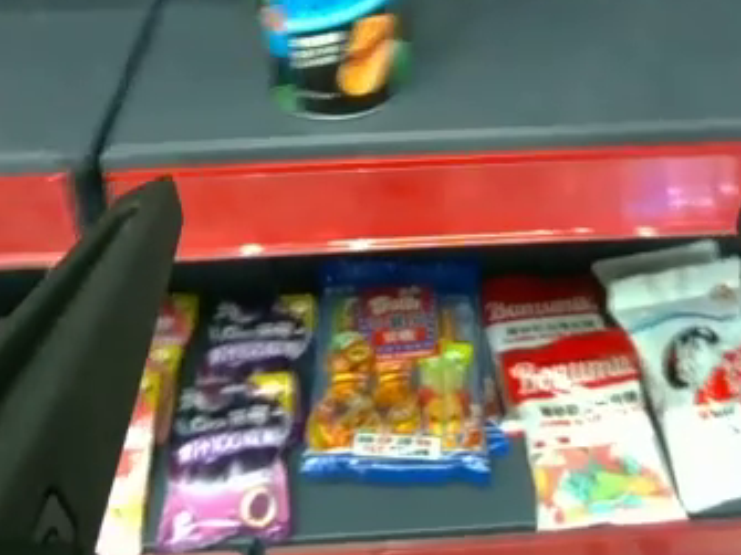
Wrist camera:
The width across the packets at (x=392, y=379) works out to 6.4 in.
From where the picture was taken, the packets at (x=392, y=379) is about 26.3 in away.
